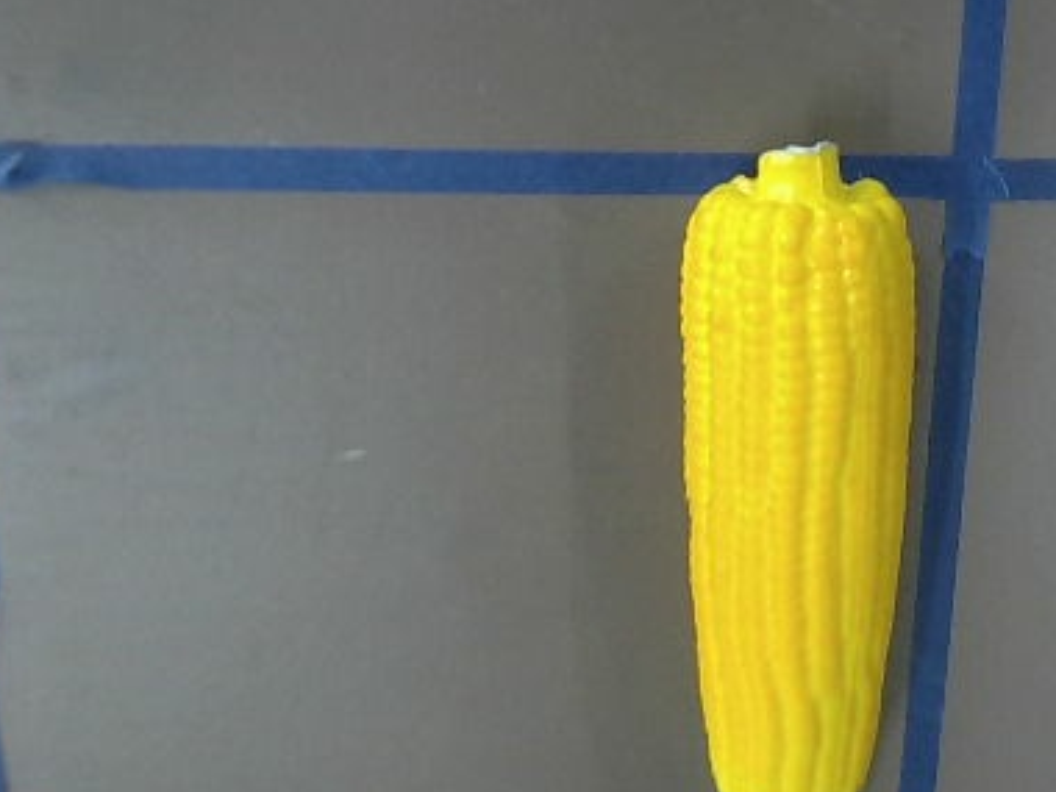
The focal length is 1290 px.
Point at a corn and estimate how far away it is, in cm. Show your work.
Position in the image: (796, 548)
Edge pixels: (690, 525), (907, 525)
Apparent size = 907 - 690 = 217 px
Actual size: about 4.8 cm
Distance from the camera = focal length * actual size / apparent size = 1290 * 4.8 / 217 = 28.5 cm
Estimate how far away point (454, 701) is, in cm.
32.7
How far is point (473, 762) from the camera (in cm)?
33.2
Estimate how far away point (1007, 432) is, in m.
0.317
